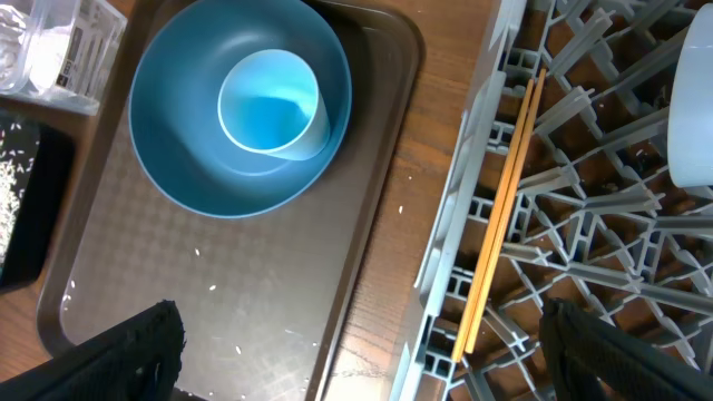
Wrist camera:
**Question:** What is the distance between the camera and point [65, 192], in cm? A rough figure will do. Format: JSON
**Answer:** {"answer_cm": 38}

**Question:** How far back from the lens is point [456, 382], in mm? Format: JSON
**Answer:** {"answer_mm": 292}

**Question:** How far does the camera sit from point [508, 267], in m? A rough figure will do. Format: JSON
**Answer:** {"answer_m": 0.30}

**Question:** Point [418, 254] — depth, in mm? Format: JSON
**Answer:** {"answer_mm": 322}

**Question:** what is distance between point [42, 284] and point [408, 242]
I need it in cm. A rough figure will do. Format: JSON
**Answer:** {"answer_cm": 38}

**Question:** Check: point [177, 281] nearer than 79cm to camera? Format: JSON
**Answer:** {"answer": true}

